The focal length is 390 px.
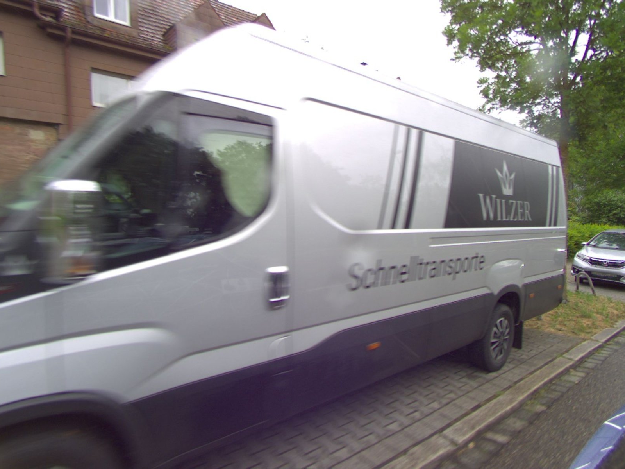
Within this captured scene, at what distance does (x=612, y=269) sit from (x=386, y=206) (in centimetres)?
1012

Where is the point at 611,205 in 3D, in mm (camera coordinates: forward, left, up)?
(29999, -22840, 2113)

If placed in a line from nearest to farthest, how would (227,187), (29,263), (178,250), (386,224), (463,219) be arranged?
(29,263) < (178,250) < (227,187) < (386,224) < (463,219)

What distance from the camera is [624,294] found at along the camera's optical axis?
29.7 ft

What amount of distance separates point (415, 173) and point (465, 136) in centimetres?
88

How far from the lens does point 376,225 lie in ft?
8.79

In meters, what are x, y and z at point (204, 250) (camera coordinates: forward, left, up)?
(1.77, 0.49, -0.07)

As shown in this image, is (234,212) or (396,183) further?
(396,183)

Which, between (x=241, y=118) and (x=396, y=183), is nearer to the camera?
(x=241, y=118)

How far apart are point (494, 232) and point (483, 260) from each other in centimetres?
32

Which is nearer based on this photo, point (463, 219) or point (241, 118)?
point (241, 118)

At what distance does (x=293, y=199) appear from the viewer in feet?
7.16

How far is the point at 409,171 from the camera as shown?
2.97 meters

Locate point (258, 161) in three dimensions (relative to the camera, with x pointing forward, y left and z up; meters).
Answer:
(2.08, 0.29, 0.38)

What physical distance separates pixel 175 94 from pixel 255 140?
20.3 inches

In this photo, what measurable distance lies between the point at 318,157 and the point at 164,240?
1.05 m

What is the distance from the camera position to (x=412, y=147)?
2941 millimetres

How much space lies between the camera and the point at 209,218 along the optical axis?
1.81 metres

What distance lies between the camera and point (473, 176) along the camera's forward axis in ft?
11.7

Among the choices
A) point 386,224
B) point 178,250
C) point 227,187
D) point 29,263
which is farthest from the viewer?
point 386,224

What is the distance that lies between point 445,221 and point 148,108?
240cm

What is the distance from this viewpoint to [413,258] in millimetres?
2938

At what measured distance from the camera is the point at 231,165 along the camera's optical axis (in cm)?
200
